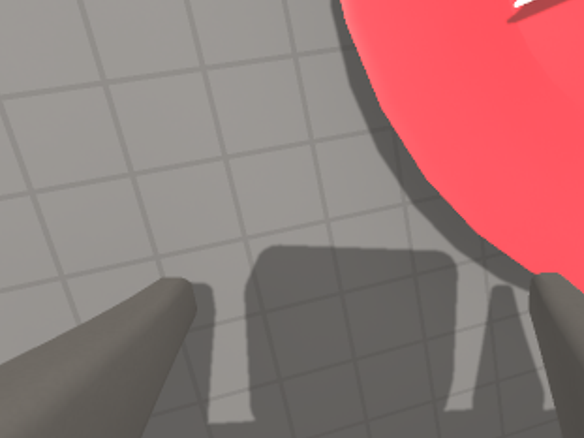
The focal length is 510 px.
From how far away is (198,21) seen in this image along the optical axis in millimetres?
105

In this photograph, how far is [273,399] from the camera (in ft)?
0.426

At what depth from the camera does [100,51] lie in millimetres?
107

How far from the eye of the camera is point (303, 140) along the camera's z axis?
0.369 ft

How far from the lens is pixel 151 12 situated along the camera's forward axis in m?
0.105

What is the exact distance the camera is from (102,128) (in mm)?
111

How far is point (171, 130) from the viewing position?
0.111 metres
